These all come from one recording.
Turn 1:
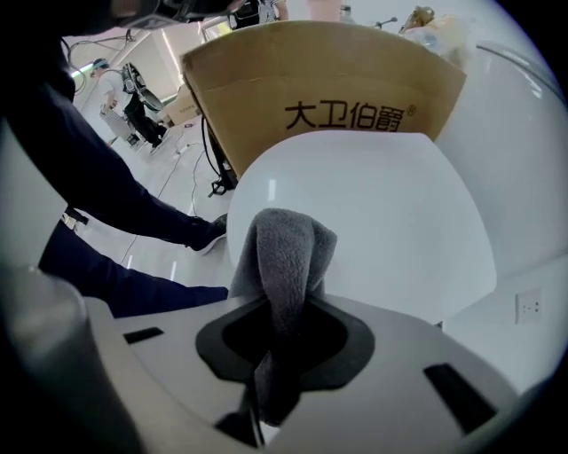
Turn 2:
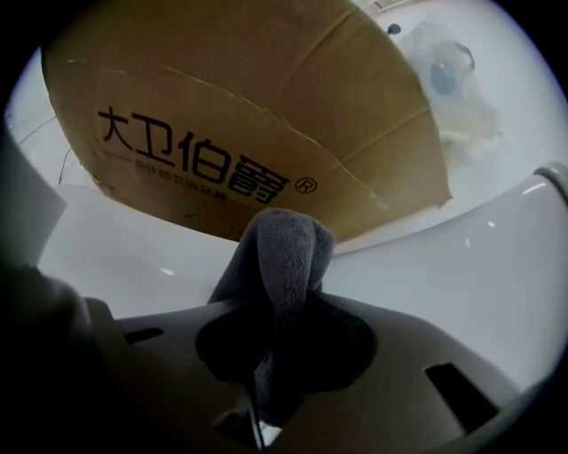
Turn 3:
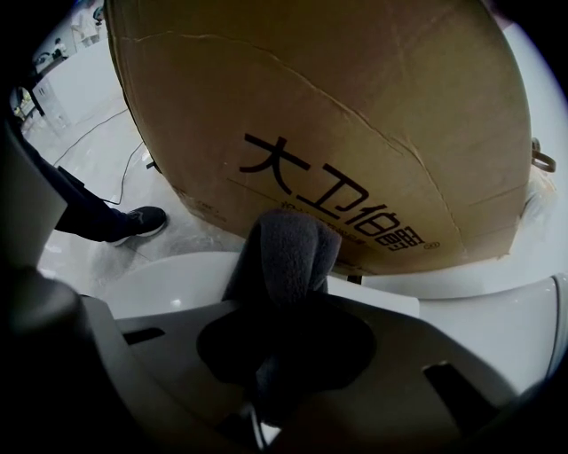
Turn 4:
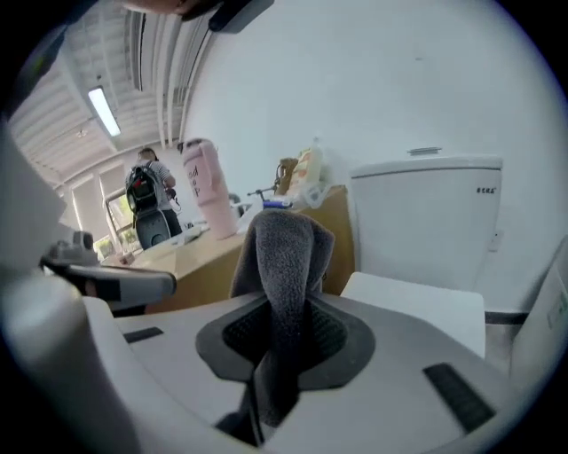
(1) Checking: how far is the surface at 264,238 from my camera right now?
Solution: 101 millimetres
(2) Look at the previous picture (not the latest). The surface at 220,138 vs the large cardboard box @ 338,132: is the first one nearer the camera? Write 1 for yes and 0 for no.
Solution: 0
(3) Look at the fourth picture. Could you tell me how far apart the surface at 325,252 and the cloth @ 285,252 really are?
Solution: 36 millimetres
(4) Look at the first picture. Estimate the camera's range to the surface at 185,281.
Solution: 582 millimetres
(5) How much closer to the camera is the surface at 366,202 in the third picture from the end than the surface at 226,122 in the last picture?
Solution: 791 millimetres
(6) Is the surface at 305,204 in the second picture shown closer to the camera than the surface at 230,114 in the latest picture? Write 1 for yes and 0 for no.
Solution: 1
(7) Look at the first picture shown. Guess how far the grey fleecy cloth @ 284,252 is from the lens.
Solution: 96 millimetres
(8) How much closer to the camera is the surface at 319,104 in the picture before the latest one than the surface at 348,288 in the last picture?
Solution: 237 millimetres
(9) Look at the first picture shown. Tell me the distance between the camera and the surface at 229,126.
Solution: 320 millimetres
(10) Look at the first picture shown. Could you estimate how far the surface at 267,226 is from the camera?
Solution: 103 millimetres
